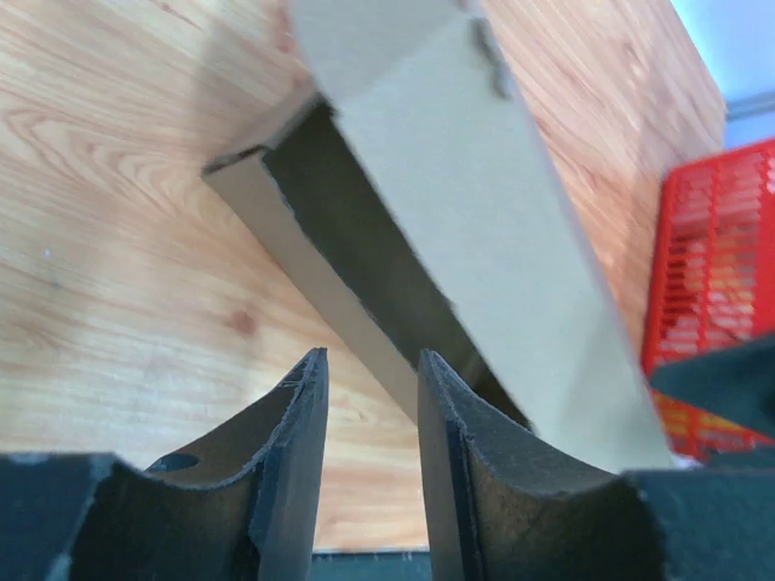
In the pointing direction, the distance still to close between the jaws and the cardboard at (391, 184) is 4.7 centimeters.
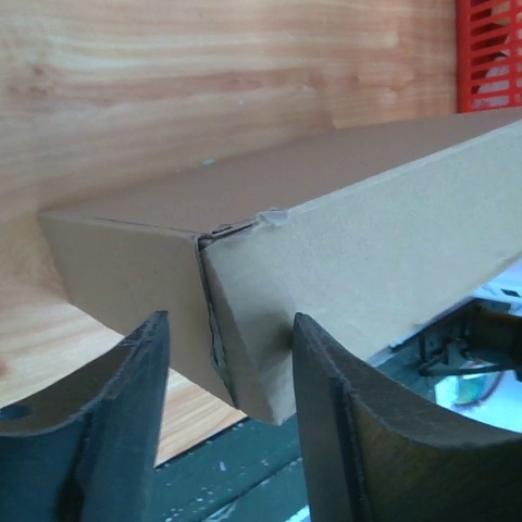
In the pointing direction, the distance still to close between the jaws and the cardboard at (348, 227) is 3.8 centimeters.
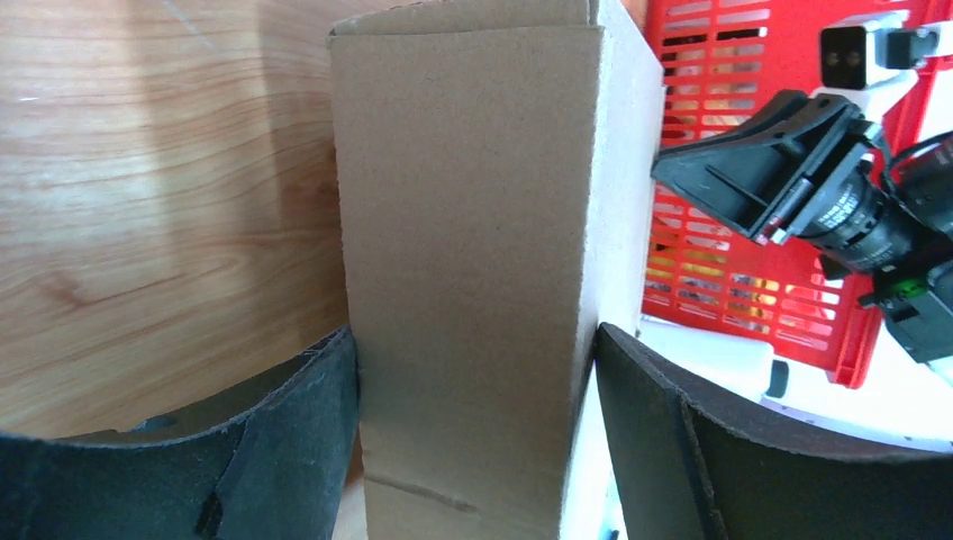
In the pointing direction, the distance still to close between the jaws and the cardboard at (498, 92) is 1.1 centimeters.
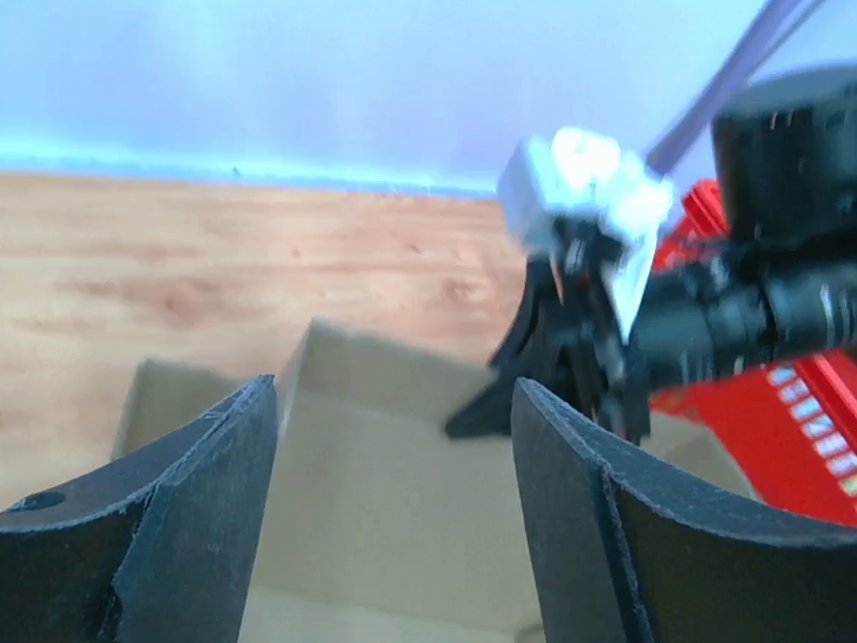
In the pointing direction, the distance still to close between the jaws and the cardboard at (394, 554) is 4.1 centimeters.
